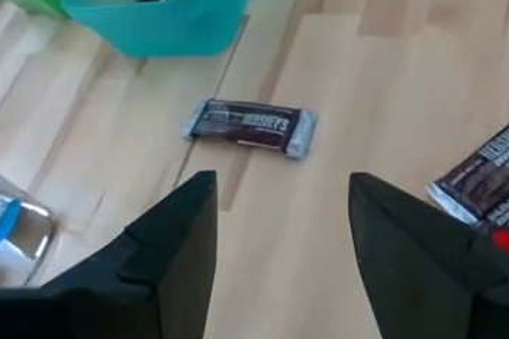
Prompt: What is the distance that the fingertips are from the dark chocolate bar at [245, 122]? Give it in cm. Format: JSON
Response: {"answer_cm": 18.7}

